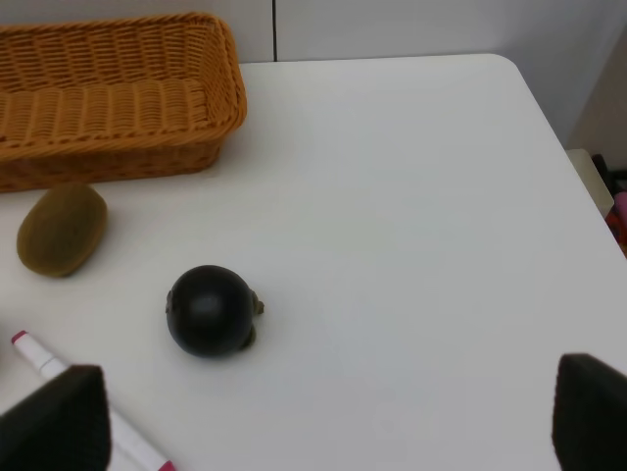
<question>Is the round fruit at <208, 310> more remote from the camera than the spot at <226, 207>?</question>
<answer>Nope</answer>
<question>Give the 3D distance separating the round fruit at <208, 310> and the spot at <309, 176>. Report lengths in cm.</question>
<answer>20.5 cm</answer>
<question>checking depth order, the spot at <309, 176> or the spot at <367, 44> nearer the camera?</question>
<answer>The spot at <309, 176></answer>
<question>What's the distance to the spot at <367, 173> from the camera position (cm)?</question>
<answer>55.2 cm</answer>
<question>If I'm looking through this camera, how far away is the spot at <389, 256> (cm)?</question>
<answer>48.6 cm</answer>
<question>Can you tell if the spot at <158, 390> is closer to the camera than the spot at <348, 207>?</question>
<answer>Yep</answer>
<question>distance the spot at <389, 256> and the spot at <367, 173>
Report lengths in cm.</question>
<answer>10.1 cm</answer>
